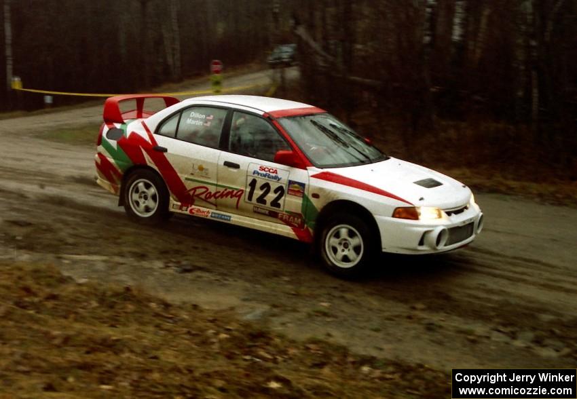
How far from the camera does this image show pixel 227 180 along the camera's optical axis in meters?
8.16

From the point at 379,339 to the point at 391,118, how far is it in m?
11.0

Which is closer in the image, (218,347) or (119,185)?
(218,347)

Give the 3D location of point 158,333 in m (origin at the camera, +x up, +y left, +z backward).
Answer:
(-1.09, 1.05, -5.65)

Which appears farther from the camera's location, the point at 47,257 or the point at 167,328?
the point at 47,257

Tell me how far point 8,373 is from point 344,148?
4.94 m

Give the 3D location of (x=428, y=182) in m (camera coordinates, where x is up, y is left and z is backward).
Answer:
(0.19, -1.57, -7.79)

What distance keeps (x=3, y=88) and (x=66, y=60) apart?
16.5 feet

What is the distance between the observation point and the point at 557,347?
5859 millimetres

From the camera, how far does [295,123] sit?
324 inches

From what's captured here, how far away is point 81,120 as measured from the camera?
76.2 ft

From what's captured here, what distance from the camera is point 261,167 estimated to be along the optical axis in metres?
7.90

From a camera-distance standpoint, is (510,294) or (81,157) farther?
(81,157)

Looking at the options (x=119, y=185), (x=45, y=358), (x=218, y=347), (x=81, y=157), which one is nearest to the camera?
(x=45, y=358)

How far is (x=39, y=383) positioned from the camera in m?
4.18

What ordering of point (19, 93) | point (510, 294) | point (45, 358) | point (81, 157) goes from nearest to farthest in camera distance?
point (45, 358) < point (510, 294) < point (81, 157) < point (19, 93)

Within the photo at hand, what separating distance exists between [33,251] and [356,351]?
4.05m

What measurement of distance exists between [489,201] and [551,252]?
310cm

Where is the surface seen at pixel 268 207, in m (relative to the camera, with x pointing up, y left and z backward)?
(-0.09, 0.23, -7.87)

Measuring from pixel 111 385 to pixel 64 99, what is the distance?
42127 millimetres

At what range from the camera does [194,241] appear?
339 inches

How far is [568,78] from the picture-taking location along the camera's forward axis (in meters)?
13.7

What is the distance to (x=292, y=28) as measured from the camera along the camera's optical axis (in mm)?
18062
